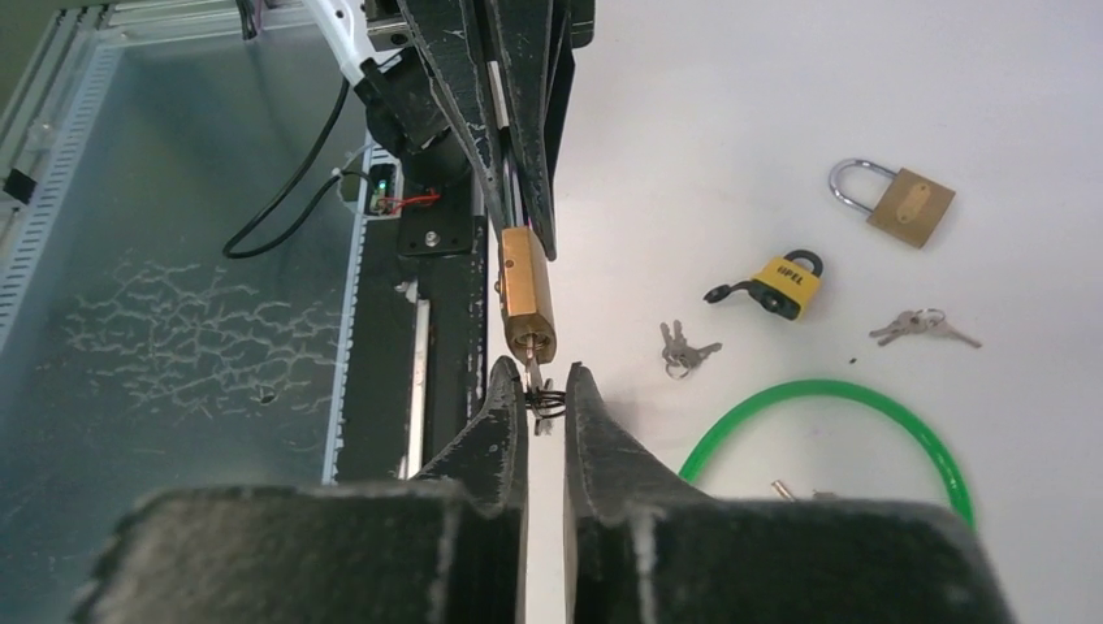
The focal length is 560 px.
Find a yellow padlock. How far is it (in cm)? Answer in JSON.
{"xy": [783, 285], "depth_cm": 45.5}
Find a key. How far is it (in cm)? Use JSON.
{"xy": [533, 377], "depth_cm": 13.0}
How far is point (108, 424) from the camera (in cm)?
48.2
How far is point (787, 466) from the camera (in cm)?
42.3
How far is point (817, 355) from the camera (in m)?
0.457
